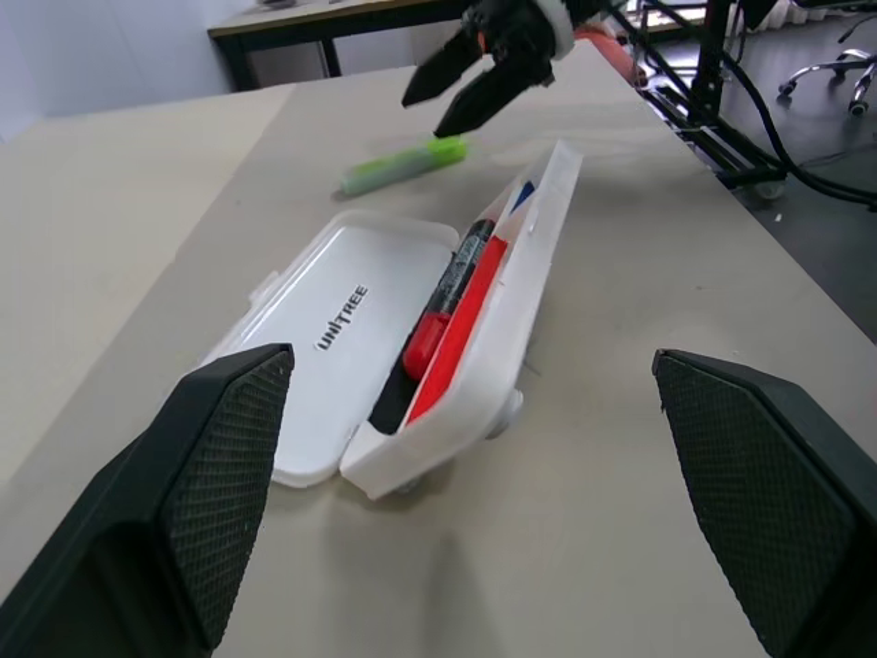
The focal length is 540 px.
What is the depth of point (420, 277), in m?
0.32
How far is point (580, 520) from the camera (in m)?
0.18
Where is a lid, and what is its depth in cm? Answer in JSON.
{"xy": [348, 302], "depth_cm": 30.7}
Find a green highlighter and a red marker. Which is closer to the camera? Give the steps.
Green highlighter: pixel (436, 154), depth ≈ 43.0 cm
Red marker: pixel (421, 348), depth ≈ 22.5 cm
Compare the depths: 22.5 < 43.0
Closer: red marker
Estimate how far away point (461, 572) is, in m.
0.17
